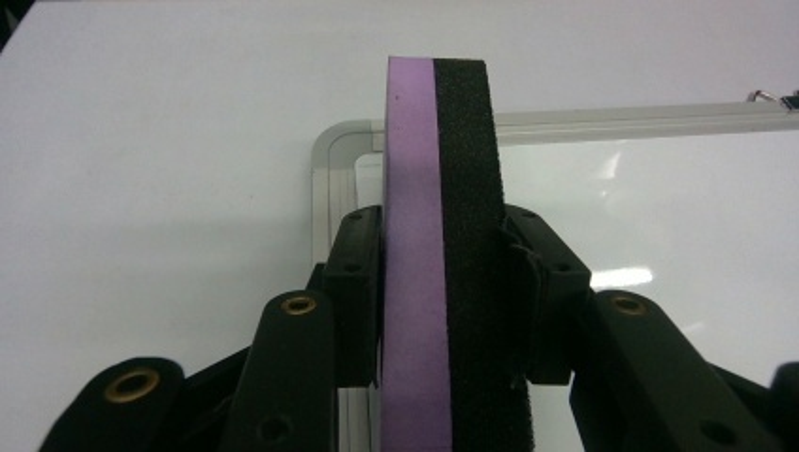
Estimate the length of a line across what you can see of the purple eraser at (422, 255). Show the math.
Real size ≈ 1.1 cm
Edges: (385, 255), (443, 255)
Size in the image = 443 - 385 = 58 px
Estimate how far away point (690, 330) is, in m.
0.138
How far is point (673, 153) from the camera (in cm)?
17.6
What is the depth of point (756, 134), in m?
0.182
